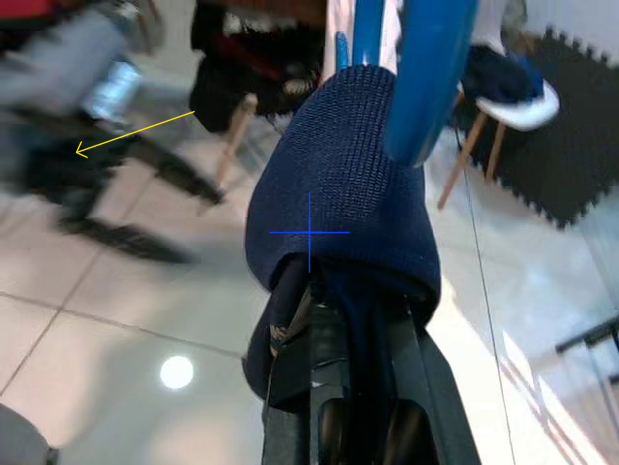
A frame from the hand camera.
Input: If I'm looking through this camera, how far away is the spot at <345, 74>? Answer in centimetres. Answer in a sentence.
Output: The camera is 9.6 centimetres from the spot at <345, 74>.
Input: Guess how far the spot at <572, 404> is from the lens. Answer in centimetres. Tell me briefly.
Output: 95.6 centimetres.
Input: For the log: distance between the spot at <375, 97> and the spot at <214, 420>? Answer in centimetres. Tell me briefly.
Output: Estimated: 87.1 centimetres.
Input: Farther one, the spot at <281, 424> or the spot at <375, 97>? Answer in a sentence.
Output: The spot at <375, 97>, it's more distant.
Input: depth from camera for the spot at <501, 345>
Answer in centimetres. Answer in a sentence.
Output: I'd say 102.6 centimetres.
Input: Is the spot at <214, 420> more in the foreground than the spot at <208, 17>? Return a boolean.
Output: true
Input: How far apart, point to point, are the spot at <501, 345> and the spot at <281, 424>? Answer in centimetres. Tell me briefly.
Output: 112.7 centimetres or so.
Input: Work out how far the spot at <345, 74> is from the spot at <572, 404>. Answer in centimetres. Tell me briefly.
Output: 117.2 centimetres or so.
